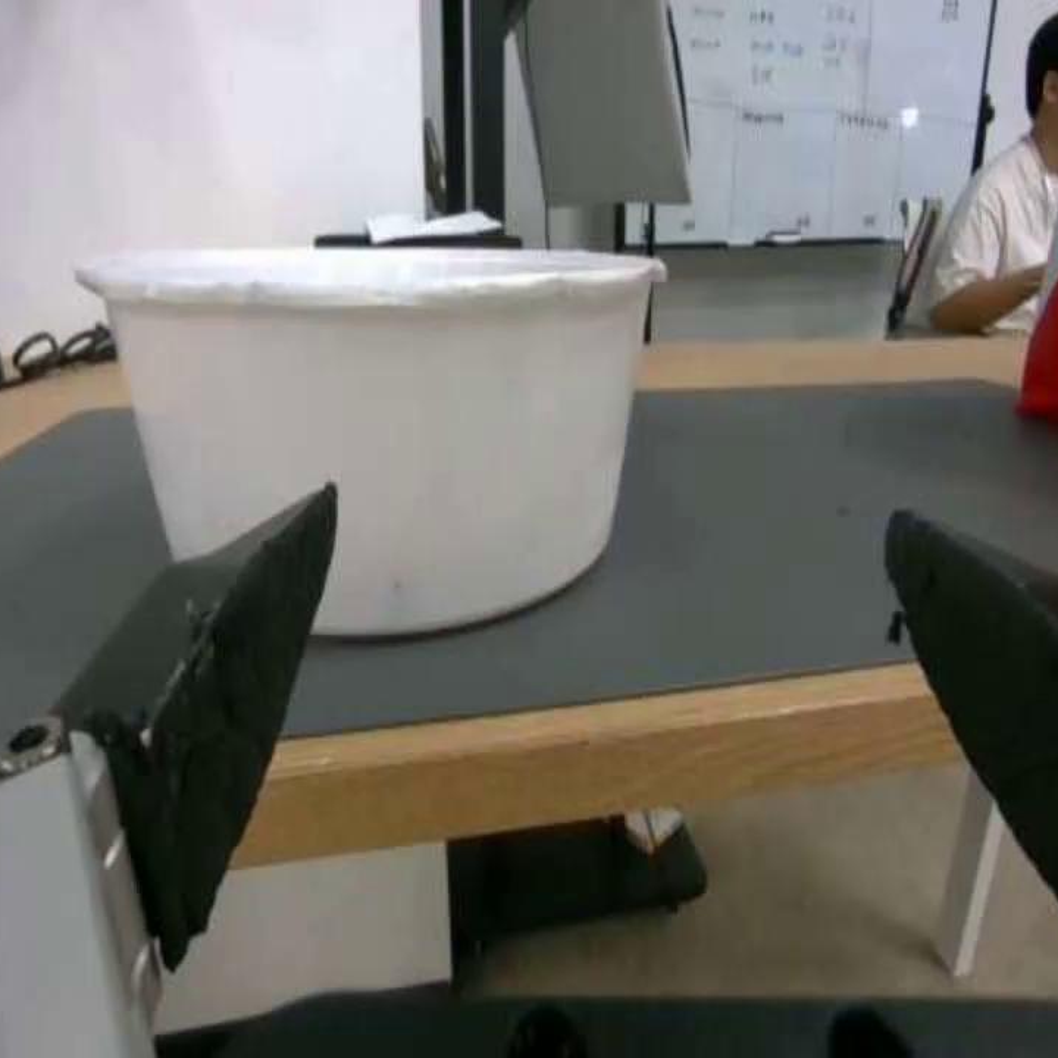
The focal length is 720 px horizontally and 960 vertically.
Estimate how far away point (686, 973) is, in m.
1.160
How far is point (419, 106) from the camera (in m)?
0.790
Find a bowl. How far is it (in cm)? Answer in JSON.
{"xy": [376, 426], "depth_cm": 23.7}
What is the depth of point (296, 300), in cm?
21.1
